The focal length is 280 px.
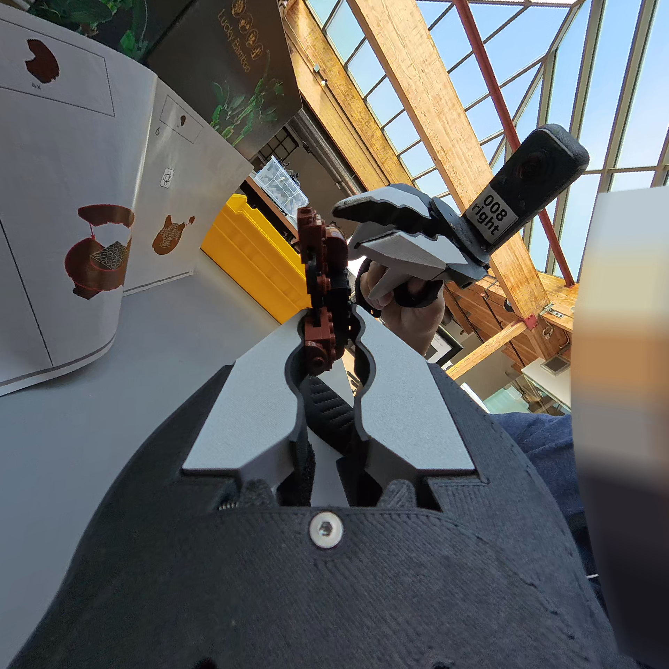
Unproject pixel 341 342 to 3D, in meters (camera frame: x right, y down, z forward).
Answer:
(0.003, 0.004, 0.136)

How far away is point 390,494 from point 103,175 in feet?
0.724

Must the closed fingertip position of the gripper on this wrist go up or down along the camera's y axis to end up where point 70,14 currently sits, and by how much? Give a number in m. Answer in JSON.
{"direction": "up", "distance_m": 0.175}

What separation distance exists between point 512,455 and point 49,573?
0.191m

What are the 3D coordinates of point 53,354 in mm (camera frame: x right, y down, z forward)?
(-166, 12, 166)

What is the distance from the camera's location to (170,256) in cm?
32.6

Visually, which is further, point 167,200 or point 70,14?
point 167,200

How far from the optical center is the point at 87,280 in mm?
170

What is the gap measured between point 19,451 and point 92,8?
25.2cm

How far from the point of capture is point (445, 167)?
409.8 cm

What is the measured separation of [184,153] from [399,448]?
0.983ft

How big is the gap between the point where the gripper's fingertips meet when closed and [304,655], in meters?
0.129

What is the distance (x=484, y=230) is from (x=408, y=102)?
463.8 cm

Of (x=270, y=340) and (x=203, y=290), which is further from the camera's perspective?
(x=203, y=290)

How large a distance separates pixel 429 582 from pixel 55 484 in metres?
0.189

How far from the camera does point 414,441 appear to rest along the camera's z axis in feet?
0.228

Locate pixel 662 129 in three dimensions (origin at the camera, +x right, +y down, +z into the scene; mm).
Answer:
(4597, -2870, 3929)

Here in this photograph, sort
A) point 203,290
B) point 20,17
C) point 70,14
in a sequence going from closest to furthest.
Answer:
point 20,17
point 70,14
point 203,290

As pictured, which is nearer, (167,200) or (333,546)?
(333,546)

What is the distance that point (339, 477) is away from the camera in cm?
37.1

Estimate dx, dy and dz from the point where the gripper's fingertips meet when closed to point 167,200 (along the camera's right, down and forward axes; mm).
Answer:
(-157, -112, 112)

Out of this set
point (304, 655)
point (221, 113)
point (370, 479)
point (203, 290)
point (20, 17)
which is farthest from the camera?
point (203, 290)

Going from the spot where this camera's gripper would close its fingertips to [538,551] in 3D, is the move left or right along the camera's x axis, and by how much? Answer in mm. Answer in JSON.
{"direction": "right", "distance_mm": 37}

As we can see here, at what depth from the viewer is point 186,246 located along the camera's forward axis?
35.6cm

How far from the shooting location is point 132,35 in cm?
16.9

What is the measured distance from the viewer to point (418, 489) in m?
0.063

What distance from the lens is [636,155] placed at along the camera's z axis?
4286 millimetres
